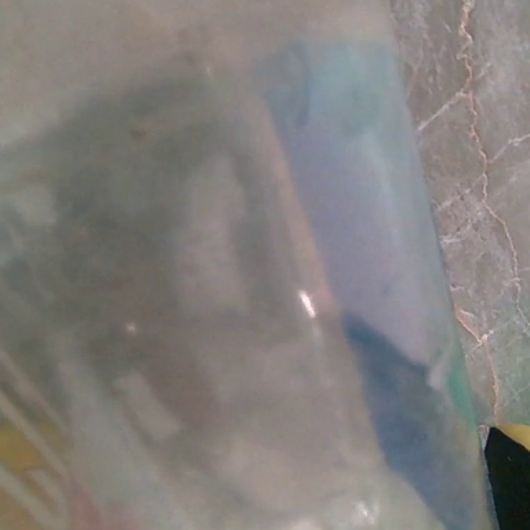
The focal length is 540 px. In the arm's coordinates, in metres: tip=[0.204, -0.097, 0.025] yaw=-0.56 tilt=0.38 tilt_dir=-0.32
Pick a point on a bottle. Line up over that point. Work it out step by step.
Bottle: at (138, 318)
Spot straight below the gripper: (248, 421)
Gap right in the picture ≈ -0.018 m
Gap up in the picture ≈ 0.023 m
Picture right, in the arm's axes = (cos(yaw), sin(yaw)) = (cos(-0.56), sin(-0.56)) = (0.847, -0.531)
Picture up, in the arm's axes = (-sin(yaw), cos(yaw)) = (0.531, 0.847)
Move = gap right × picture right + gap up × picture up = -0.018 × (0.847, -0.531) + 0.023 × (0.531, 0.847) = (-0.003, 0.029) m
Target = tip + move = (0.204, -0.097) + (-0.003, 0.029) = (0.201, -0.068) m
Distance to move = √((-0.003)² + 0.029²) = 0.029 m
Lined up before moving (within 0.02 m)? 0.029 ≥ 0.02, so no
